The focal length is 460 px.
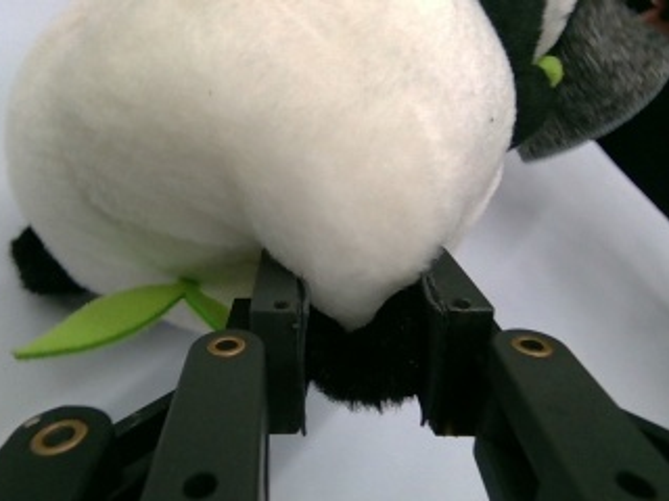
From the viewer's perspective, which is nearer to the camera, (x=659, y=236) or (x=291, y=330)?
(x=291, y=330)

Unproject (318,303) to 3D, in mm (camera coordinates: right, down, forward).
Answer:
(-3, 11, 92)

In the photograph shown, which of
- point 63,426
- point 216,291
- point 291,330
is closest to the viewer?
point 63,426

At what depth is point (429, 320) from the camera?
0.268ft

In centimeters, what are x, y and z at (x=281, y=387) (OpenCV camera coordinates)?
(-0.9, 2.4, 7.8)

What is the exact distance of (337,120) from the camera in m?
0.078

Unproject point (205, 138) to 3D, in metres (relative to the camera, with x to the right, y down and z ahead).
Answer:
(-0.023, -0.020, 0.081)

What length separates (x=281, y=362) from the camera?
0.253ft

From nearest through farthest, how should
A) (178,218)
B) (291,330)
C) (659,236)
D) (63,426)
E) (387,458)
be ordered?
(63,426) → (291,330) → (178,218) → (387,458) → (659,236)

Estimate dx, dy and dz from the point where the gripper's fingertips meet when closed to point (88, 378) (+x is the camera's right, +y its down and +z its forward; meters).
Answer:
(-0.080, 0.033, 0.023)

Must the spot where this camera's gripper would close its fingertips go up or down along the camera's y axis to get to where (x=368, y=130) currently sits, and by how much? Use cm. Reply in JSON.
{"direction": "up", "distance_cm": 2.8}

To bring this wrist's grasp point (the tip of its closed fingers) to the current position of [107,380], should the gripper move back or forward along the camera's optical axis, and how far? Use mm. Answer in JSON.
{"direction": "forward", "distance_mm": 26}

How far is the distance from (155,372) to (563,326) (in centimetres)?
24.8

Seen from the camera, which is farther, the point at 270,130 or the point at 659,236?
the point at 659,236

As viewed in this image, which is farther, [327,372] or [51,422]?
[327,372]

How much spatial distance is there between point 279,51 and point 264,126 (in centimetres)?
1.3

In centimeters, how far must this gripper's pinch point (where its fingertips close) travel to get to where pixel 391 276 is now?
2.8

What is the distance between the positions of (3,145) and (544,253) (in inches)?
12.28

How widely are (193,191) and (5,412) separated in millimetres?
91

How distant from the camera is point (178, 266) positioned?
112 millimetres

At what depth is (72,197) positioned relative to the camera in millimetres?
99

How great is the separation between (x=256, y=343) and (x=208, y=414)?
0.64 inches

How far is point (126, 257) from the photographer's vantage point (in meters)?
0.112

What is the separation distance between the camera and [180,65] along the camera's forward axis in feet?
0.251

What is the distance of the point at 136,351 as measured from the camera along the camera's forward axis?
0.148 meters

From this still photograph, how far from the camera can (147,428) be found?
0.066 m

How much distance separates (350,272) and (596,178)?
1.412ft
